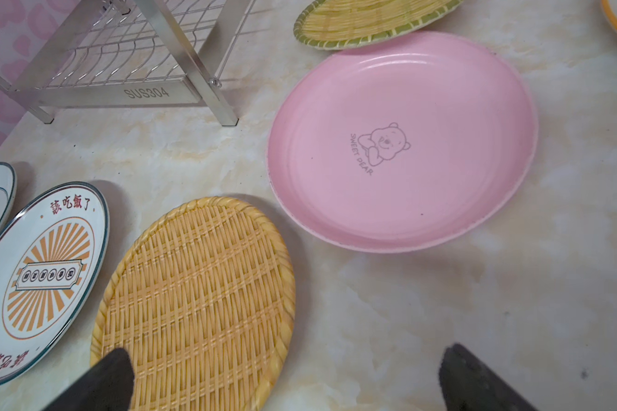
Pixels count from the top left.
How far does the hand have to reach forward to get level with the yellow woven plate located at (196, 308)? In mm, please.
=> about 122 millimeters
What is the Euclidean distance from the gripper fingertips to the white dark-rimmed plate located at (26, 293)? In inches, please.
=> about 14.8 inches
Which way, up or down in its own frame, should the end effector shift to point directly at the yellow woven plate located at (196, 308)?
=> down
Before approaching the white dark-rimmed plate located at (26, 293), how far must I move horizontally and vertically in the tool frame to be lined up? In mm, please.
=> 284 millimeters left, 160 millimeters down
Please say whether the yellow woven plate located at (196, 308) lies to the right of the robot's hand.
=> no
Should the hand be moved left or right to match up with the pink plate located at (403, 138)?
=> right
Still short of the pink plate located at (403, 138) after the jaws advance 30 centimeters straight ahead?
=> no
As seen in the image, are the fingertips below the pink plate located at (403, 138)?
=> yes
